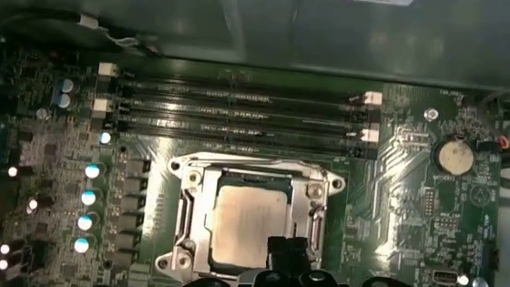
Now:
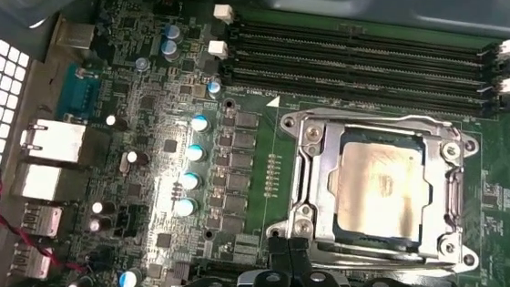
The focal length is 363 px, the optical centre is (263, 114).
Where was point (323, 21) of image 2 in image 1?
[209, 68]
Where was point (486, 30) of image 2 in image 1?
[362, 75]
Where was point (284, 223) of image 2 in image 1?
[169, 255]
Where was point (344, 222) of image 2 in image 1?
[218, 255]
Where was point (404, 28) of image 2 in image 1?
[284, 74]
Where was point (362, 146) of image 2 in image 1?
[235, 189]
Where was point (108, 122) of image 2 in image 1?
[11, 173]
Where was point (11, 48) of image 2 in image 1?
out of view
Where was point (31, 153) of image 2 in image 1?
out of view
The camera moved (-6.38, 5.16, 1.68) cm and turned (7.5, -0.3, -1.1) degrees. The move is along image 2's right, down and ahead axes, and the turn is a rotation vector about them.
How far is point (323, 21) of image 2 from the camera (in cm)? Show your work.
Same point in image 1: (209, 68)
Lens distortion: small
Corrected for the turn = (209, 68) rotated by (-7.5, 0.3, 1.1) degrees = (212, 115)
Disparity in x = 212 - 323 = -111 px
Pixels from centre = 212 - 263 = -51 px
Depth = (focal length * move right - pixels from centre * move ahead) / disparity = (363 * (-6.38) - (-51) * 1.68) / (-111) = (-2315.94 - (-85.68)) / (-111) = -2230.26 / (-111) = 20.1 cm
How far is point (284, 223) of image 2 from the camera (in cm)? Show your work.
Same point in image 1: (169, 255)
Lens distortion: small
Corrected for the turn = (169, 255) rotated by (-7.5, 0.3, 1.1) degrees = (162, 311)
Disparity in x = 162 - 284 = -122 px
Pixels from centre = 162 - 263 = -101 px
Depth = (focal length * move right - pixels from centre * move ahead) / disparity = (363 * (-6.38) - (-101) * 1.68) / (-122) = (-2315.94 - (-169.68)) / (-122) = -2146.26 / (-122) = 17.6 cm
